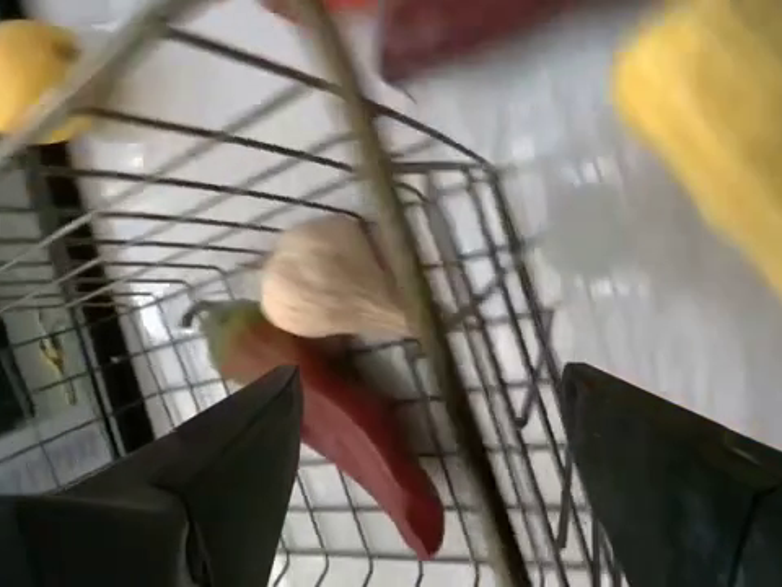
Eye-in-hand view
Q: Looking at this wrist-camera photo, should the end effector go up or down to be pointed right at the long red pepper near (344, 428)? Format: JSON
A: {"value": "down"}
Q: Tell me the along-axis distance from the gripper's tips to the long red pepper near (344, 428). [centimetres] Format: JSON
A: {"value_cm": 7.1}
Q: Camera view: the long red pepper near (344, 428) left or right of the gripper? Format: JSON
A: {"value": "left"}
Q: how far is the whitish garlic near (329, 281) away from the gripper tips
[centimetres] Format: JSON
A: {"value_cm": 9.1}
